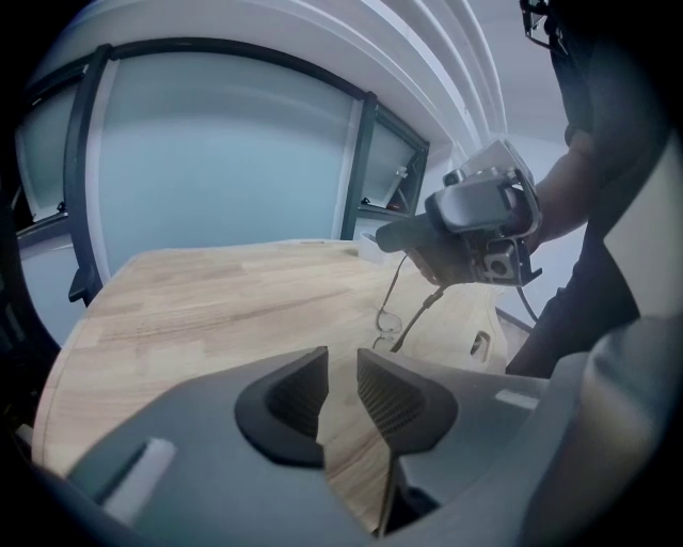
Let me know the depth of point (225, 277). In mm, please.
334

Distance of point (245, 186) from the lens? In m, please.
0.780

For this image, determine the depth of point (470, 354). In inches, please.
8.9

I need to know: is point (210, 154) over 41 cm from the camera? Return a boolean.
True

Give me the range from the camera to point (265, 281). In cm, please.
35.1

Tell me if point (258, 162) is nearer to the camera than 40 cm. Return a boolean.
False

